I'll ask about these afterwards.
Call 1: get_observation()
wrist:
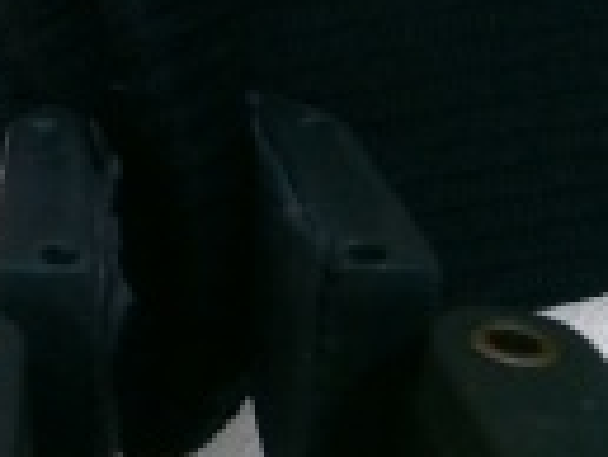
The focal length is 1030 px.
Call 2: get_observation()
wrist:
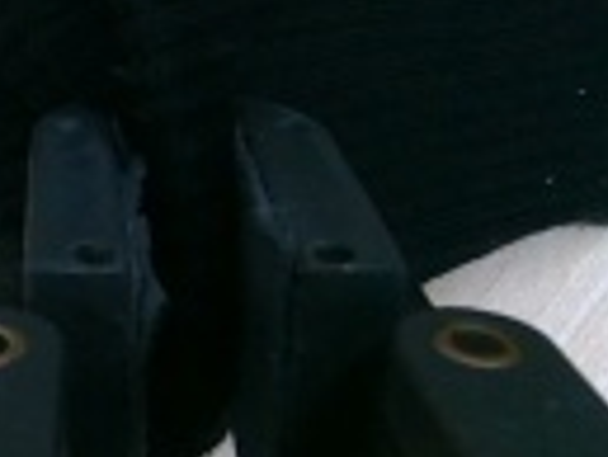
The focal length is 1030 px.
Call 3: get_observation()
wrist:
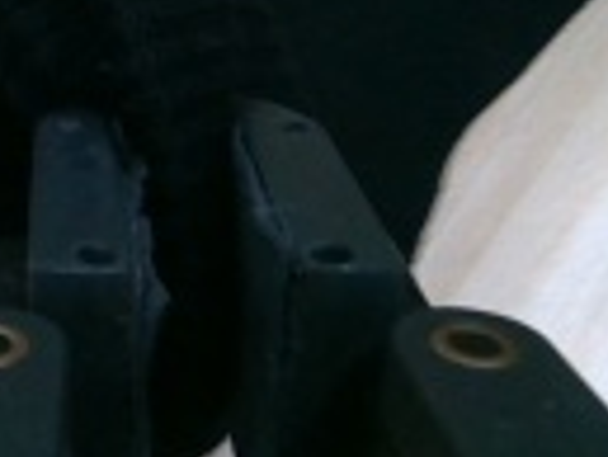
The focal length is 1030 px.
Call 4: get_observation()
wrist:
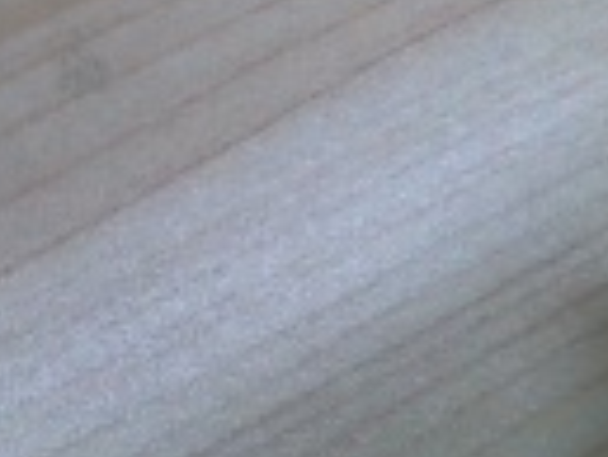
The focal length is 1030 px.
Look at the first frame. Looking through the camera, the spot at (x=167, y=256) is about 93 mm away.
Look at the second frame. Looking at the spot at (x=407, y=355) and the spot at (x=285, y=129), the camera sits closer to the spot at (x=407, y=355).
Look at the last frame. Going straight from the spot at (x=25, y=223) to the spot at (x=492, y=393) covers 47 mm.
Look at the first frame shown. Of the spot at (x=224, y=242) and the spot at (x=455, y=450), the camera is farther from the spot at (x=224, y=242).
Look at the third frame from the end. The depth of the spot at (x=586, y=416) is 70 mm.
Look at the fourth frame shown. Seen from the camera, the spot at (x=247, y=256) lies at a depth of 104 mm.
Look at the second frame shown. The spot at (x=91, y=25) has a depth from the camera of 96 mm.
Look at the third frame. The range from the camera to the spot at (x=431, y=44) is 222 mm.
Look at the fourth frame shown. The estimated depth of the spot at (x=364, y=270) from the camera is 106 mm.
